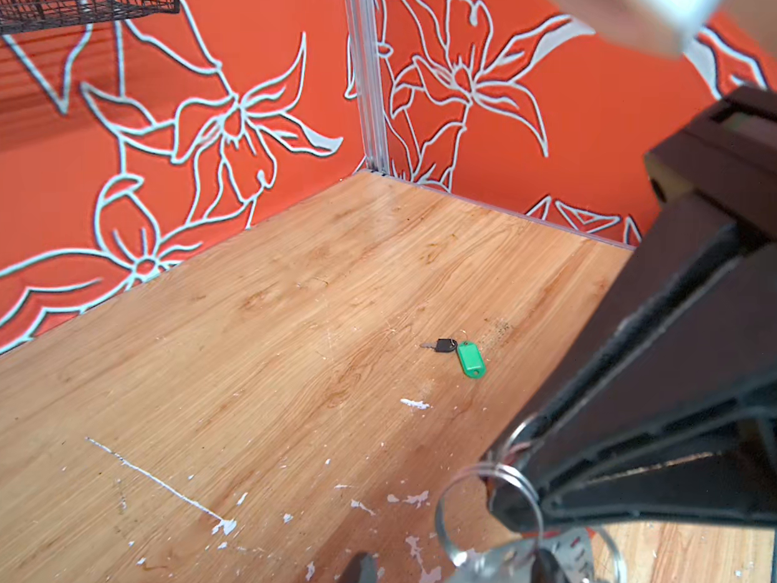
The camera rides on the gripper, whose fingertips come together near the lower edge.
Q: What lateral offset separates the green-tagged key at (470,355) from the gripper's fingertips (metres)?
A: 0.025 m to the right.
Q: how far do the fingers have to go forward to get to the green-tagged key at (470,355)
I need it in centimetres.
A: 32.3 cm or so.
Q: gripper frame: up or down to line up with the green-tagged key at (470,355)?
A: It's down.
